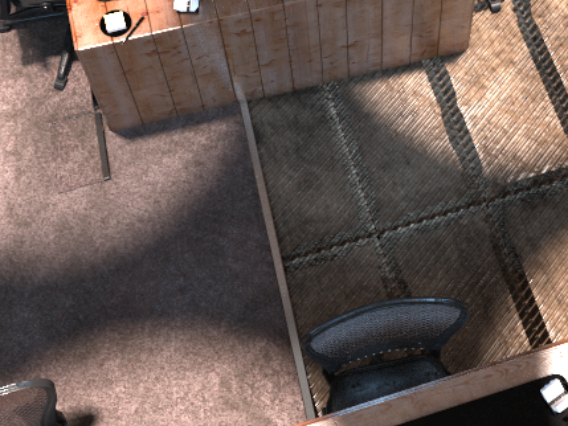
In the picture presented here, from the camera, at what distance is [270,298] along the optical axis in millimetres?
5159

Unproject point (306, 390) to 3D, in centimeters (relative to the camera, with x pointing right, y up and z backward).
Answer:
(10, -74, -498)

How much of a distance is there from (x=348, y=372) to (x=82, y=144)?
1.76m

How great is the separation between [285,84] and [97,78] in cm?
89

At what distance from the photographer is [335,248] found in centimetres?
524

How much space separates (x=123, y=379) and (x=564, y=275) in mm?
1931

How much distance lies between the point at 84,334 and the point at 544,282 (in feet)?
6.52

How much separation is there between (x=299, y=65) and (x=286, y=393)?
1470mm

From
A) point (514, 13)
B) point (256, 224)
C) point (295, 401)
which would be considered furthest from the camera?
point (514, 13)

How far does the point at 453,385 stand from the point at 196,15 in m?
1.86

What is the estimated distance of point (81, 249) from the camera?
5.31 m

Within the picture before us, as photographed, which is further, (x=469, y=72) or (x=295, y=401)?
(x=469, y=72)

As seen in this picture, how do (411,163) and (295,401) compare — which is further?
(411,163)

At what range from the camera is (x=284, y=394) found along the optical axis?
4.99m

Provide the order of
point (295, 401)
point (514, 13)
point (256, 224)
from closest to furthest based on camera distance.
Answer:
point (295, 401) → point (256, 224) → point (514, 13)

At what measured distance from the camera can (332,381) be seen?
178 inches

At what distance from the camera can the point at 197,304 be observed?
517cm

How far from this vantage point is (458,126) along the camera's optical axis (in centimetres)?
544

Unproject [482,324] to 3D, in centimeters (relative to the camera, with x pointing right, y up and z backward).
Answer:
(85, -48, -505)

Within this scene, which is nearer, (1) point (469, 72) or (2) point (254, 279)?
(2) point (254, 279)

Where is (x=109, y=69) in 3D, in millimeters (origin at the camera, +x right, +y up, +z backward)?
(-738, 611, -5039)

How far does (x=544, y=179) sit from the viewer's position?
5.30 meters

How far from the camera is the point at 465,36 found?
5461mm
